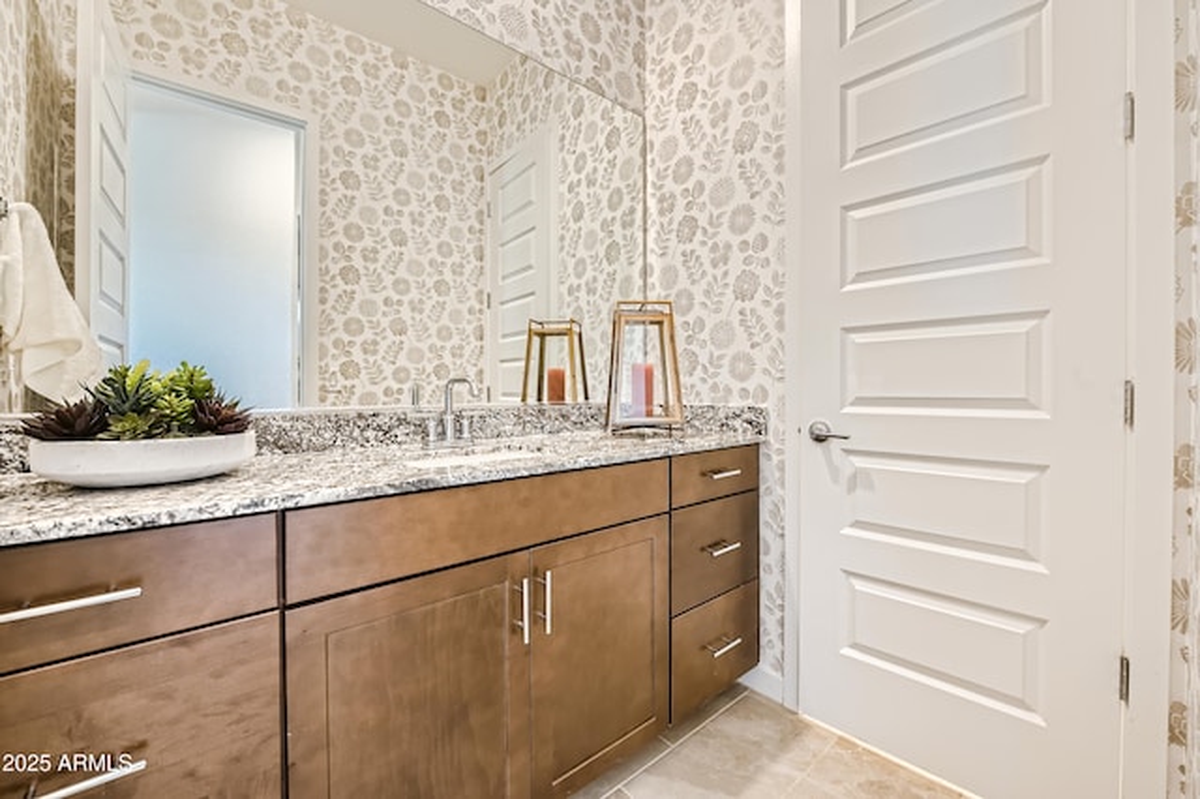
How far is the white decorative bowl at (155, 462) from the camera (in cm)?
90.0
